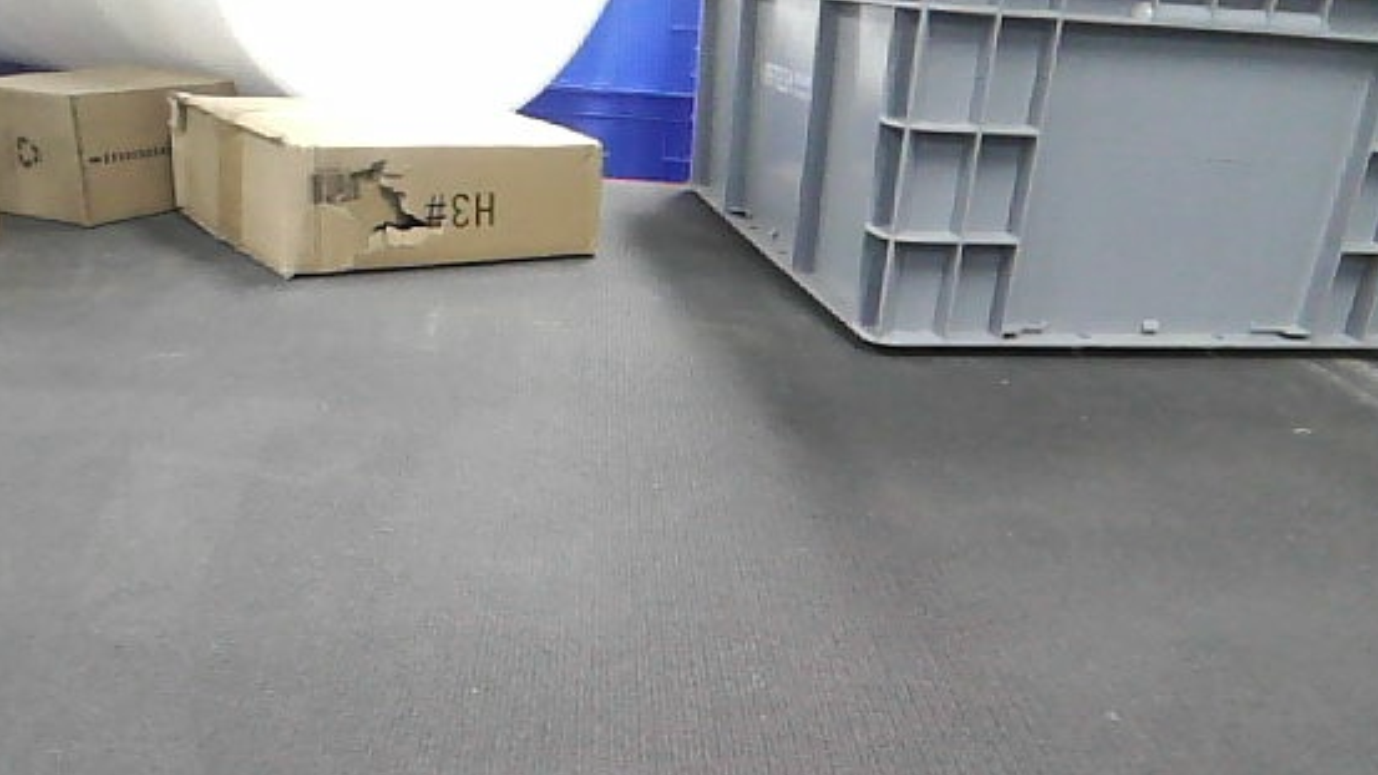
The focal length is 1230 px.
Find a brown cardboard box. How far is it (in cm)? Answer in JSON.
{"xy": [312, 185], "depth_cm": 82.1}
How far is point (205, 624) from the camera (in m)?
0.43
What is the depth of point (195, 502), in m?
0.52
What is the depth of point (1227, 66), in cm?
71.6
